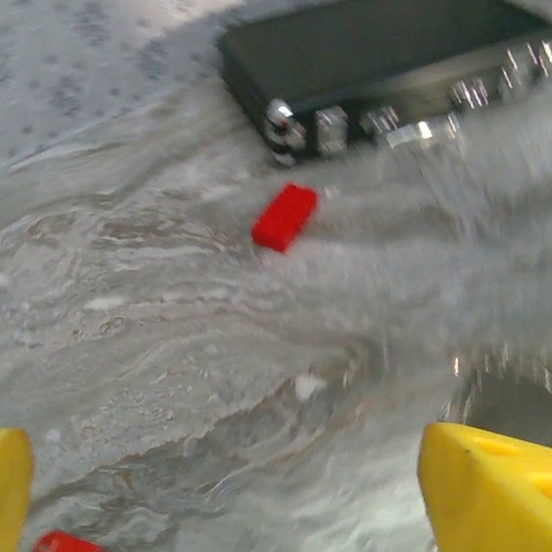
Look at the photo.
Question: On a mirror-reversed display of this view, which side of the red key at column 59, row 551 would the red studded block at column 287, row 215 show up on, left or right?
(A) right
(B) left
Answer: B

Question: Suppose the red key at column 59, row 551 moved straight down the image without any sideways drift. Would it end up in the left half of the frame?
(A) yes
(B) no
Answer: A

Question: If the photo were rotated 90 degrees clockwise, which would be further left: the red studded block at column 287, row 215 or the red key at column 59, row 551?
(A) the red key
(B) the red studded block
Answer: A

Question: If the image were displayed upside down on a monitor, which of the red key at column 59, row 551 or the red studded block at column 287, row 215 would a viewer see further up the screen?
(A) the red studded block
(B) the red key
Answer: B

